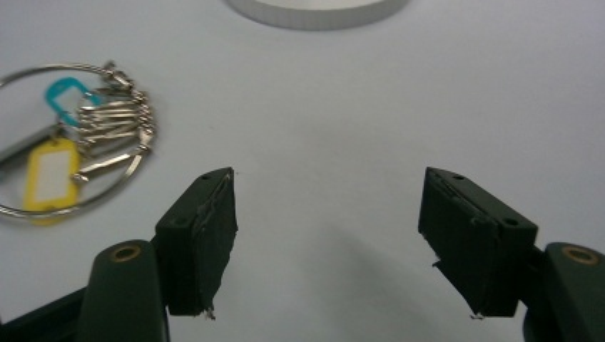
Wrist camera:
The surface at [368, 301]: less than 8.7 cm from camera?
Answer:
nope
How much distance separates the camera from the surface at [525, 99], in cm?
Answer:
18.5 cm
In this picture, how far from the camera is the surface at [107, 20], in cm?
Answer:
23.9 cm
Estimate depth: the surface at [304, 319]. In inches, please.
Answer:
4.8 in
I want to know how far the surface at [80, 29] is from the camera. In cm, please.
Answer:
23.3 cm
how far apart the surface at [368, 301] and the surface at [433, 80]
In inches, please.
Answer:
5.6 in
